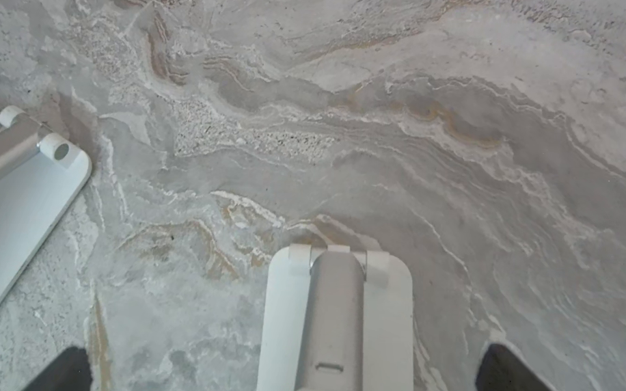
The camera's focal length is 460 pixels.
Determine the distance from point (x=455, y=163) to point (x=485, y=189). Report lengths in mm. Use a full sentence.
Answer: The straight-line distance between point (x=455, y=163) and point (x=485, y=189) is 18 millimeters.
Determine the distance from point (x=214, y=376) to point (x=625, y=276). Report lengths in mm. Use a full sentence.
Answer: The straight-line distance between point (x=214, y=376) and point (x=625, y=276) is 188 millimeters.
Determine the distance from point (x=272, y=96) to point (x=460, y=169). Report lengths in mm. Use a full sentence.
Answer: The straight-line distance between point (x=272, y=96) and point (x=460, y=169) is 107 millimeters.
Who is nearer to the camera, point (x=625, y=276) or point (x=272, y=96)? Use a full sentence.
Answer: Comparing how far point (x=625, y=276) and point (x=272, y=96) are from the camera, the nearer is point (x=625, y=276).
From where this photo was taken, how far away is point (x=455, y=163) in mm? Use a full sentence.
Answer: Measured from the camera, point (x=455, y=163) is 239 millimeters away.
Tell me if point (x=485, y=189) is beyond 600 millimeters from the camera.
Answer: No.
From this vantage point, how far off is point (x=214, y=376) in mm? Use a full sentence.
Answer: By my estimate, point (x=214, y=376) is 223 millimeters from the camera.
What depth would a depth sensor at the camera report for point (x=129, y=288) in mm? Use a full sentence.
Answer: From the lens, point (x=129, y=288) is about 235 millimeters away.
